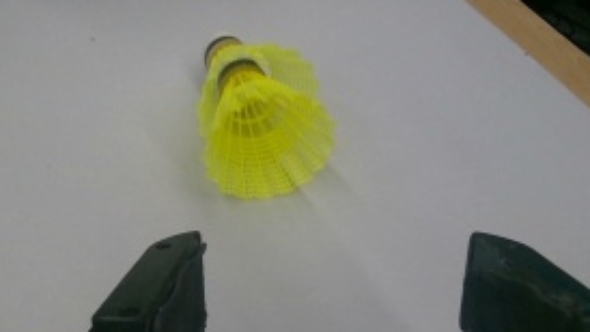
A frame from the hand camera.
How wide is the yellow shuttlecock, for grasping purposes?
2.7 inches.
